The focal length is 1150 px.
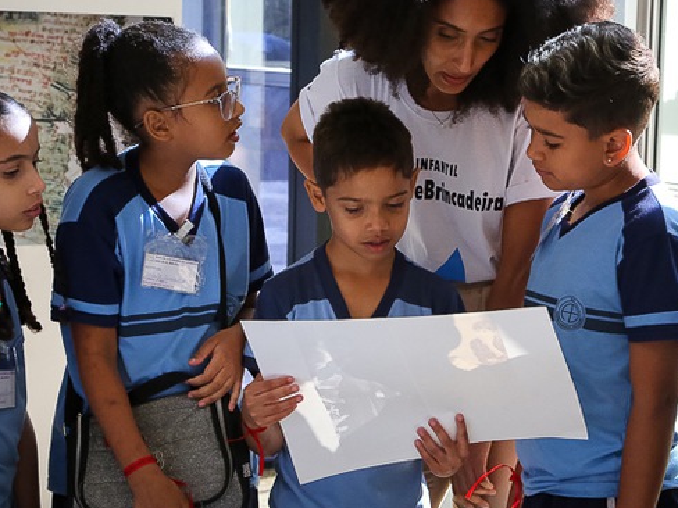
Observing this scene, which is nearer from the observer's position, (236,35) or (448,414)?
(448,414)

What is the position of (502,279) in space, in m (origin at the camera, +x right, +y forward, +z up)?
(0.31, 2.15, -0.05)

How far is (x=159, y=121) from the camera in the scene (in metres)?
2.07

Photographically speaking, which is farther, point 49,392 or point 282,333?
point 49,392

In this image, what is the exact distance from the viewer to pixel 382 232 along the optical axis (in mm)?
1925

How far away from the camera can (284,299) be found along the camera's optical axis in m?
1.96

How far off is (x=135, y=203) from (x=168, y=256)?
112 millimetres

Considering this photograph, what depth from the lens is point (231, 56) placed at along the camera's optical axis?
16.7 ft

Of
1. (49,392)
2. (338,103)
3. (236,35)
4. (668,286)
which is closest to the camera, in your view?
(668,286)

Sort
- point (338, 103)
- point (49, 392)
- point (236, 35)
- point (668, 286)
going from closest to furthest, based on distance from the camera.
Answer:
point (668, 286)
point (338, 103)
point (49, 392)
point (236, 35)

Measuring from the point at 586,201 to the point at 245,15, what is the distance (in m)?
3.43

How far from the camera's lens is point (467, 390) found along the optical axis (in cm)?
179

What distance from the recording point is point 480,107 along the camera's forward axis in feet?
7.07

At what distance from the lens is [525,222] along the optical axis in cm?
213

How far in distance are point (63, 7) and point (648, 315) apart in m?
2.23

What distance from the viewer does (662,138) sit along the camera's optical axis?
3290 millimetres

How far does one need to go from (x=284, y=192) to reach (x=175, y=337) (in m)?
3.06

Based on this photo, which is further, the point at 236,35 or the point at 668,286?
the point at 236,35

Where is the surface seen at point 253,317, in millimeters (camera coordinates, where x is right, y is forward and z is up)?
(-162, 2183, -120)

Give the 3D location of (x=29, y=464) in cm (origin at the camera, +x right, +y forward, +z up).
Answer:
(-57, 215, -39)

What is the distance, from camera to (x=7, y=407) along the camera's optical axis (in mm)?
2004

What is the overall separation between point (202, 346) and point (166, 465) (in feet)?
0.71

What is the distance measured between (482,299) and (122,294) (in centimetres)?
68
